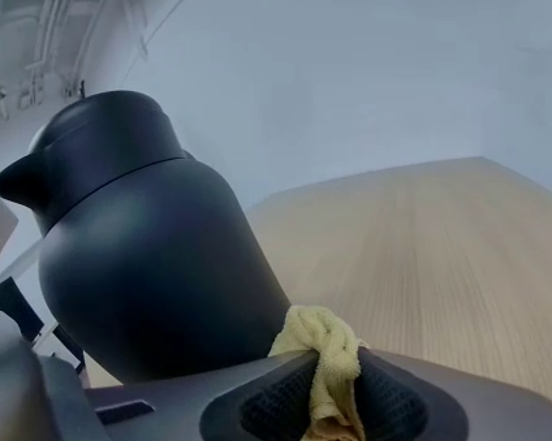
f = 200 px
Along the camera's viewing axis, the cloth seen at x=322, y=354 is 9.1 centimeters out.
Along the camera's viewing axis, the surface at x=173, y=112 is 142.6 centimeters out.
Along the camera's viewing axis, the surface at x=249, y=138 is 117.5 centimeters out.
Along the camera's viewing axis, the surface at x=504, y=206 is 23.6 centimeters out.
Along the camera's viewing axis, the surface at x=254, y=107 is 107.6 centimeters out.
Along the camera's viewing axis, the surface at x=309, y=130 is 96.6 centimeters out.
